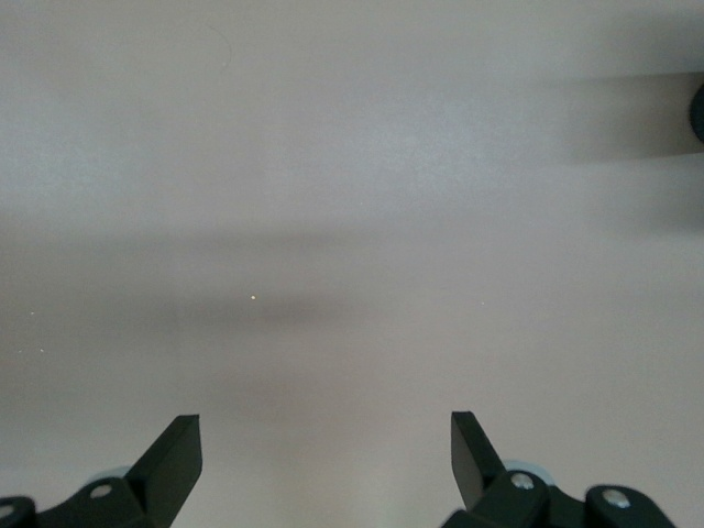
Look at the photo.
The range from the camera to point x=444, y=197 is 55 cm.
From the viewpoint of this photo, point x=387, y=375 is 60 cm away.
Straight-line distance, point x=387, y=375 to point x=633, y=106: 47 cm.
